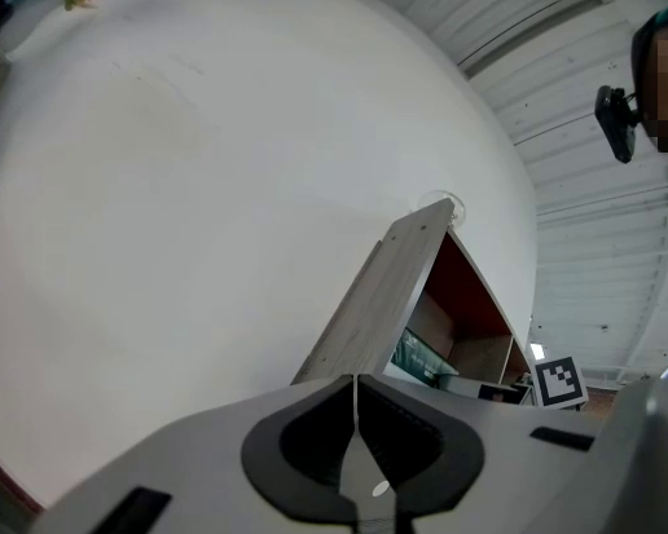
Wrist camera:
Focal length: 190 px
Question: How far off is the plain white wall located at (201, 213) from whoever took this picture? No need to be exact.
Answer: about 242 mm

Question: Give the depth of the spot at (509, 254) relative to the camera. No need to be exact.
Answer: about 618 mm

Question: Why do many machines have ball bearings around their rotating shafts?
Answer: Ball bearings reduce friction so that the shafts can turn smoothly with less wear.

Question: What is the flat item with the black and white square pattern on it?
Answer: It is a fiducial marker, a printed tag that cameras can detect.

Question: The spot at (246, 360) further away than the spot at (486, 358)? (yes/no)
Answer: no

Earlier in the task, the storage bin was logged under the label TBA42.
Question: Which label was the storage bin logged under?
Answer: The storage bin was logged under the label TBA42.

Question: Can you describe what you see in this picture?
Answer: A fisheye view past a gripper with black fingers shows a wooden shelf unit with a few items in it against a white wall, with a patterned marker nearby and a ribbed white ceiling.

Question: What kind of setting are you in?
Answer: Indoors, in a room

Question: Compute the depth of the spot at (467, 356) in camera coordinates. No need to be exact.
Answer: about 346 mm

